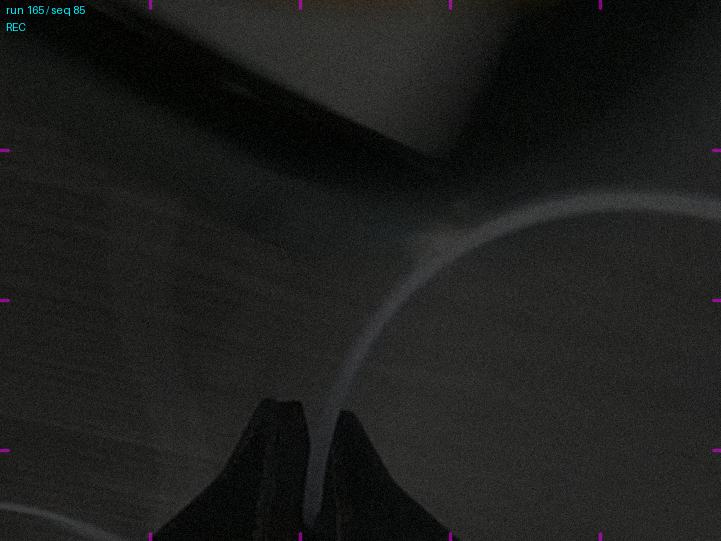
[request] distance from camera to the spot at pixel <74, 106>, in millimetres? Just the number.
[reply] 163
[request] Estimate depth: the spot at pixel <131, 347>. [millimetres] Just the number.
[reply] 173
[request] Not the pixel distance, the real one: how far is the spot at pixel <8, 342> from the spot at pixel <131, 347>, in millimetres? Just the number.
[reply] 23
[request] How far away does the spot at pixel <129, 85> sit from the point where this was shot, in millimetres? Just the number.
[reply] 165
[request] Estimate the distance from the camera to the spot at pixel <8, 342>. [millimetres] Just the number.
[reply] 167
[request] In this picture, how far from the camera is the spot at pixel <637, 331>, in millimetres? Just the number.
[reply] 204
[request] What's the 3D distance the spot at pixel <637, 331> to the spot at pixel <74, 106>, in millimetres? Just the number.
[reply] 129
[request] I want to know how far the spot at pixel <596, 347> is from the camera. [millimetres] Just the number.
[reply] 202
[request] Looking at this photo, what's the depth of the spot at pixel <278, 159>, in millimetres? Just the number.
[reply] 175
